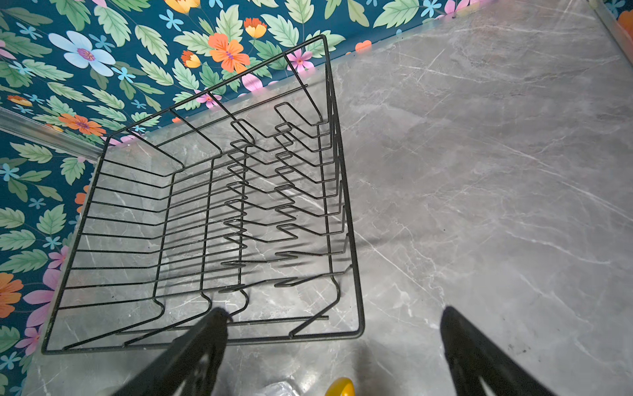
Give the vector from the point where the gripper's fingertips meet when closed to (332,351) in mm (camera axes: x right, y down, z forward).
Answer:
(2, 140, 187)

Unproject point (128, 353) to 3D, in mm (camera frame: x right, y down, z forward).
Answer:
(-363, 272, 396)

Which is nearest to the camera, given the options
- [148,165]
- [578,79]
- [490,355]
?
[490,355]

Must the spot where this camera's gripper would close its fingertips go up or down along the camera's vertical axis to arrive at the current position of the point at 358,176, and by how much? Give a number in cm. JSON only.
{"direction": "up", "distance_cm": 7.2}

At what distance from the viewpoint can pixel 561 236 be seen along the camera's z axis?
0.24 metres

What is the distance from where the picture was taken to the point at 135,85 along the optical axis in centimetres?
49.6

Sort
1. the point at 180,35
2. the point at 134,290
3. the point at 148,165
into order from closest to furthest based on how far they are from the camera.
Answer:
the point at 180,35 → the point at 134,290 → the point at 148,165

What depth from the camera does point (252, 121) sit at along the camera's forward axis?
46.5cm

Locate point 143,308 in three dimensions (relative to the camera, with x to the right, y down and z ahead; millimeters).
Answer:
(-355, 206, 416)

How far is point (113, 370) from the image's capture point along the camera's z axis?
1.302 ft

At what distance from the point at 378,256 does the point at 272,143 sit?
27.5cm

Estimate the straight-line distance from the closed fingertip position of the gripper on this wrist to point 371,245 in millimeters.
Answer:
218

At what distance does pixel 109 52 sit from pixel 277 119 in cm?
34.4

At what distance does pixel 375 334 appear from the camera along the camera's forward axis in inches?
10.66

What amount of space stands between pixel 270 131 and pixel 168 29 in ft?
0.79

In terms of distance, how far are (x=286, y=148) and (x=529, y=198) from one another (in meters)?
0.36

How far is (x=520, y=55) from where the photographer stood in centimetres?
31.2

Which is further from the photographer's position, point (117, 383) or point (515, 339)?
point (117, 383)

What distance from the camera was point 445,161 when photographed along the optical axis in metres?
0.30

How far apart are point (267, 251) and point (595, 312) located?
38.4 centimetres

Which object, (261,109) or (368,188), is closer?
(368,188)

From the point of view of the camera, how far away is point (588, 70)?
277mm

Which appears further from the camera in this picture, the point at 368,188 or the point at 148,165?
the point at 148,165

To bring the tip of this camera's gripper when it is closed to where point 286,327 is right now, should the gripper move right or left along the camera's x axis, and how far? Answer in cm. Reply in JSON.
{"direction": "left", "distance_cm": 6.3}

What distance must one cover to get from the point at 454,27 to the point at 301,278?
0.44 meters

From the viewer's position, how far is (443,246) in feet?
0.90

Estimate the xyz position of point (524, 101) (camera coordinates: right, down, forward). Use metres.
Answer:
(0.253, -0.110, 0.292)
